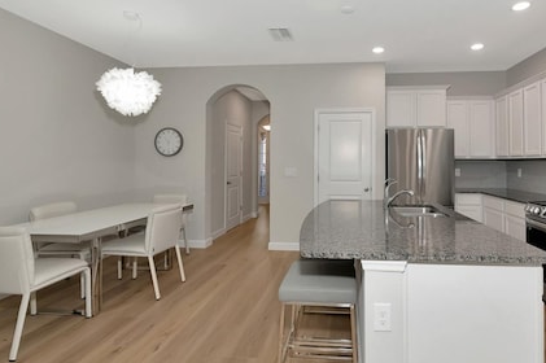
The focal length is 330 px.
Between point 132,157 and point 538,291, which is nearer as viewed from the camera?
point 538,291

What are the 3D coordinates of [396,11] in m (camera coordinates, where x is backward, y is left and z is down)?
(-2.90, -1.19, -1.64)

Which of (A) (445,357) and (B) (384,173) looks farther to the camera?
(B) (384,173)

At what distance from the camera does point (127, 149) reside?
532 cm

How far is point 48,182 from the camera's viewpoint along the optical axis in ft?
13.3

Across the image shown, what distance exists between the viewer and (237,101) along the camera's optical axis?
6.88m

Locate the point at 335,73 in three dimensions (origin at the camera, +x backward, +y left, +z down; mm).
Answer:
(-4642, -941, -1599)

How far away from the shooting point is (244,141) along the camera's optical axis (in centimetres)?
739

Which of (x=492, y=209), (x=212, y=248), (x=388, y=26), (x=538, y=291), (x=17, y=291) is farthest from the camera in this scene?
(x=212, y=248)

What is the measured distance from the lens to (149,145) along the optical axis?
5.40 m

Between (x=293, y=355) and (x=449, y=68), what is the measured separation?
14.9 ft

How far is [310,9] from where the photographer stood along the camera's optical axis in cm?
301

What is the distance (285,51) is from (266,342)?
3.37m

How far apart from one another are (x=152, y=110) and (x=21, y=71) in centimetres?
177

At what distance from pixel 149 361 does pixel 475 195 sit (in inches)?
167

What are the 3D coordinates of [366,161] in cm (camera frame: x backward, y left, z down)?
(-463, -139, -30)

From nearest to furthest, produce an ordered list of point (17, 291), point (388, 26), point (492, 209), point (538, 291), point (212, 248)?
point (538, 291)
point (17, 291)
point (388, 26)
point (492, 209)
point (212, 248)

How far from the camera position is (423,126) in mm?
4486

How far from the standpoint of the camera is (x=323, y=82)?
469cm

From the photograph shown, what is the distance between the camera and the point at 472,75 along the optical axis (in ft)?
15.5

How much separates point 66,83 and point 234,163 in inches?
121

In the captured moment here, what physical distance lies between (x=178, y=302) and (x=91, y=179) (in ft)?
7.49

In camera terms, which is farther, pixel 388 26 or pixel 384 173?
pixel 384 173
